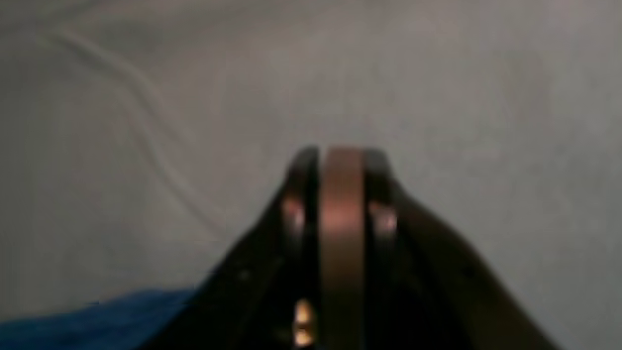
Estimate the distance from the camera to point (x=39, y=46).
(A) 49.0 cm (B) 30.3 cm
Answer: (B) 30.3 cm
Is point (x=285, y=135) farther from the camera than point (x=65, y=195), or is it the other way around?
(A) point (x=285, y=135) (B) point (x=65, y=195)
Answer: (B) point (x=65, y=195)
How far is point (x=65, y=195) away from point (x=422, y=39)?
(A) 17.7 cm (B) 5.9 cm (C) 3.4 cm (D) 10.2 cm
Answer: (A) 17.7 cm
Does the camera see point (x=616, y=295) from a shorter distance than point (x=220, y=2)?
(A) Yes (B) No
Answer: (A) Yes
From this vantage point, how far off is point (x=422, y=39)?
(A) 53.5 cm (B) 33.9 cm (C) 13.6 cm (D) 21.5 cm
Answer: (D) 21.5 cm
